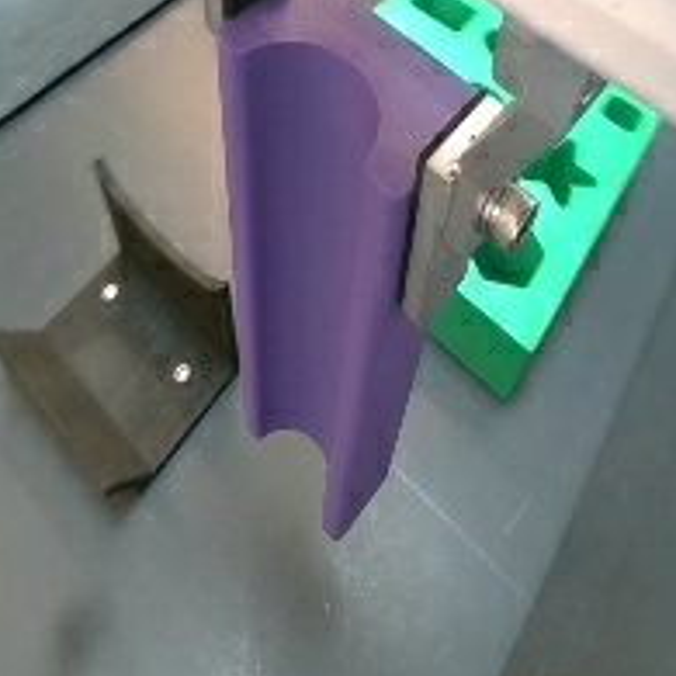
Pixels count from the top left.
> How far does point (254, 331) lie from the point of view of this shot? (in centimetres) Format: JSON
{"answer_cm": 19.2}
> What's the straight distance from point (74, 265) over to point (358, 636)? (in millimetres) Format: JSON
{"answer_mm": 281}
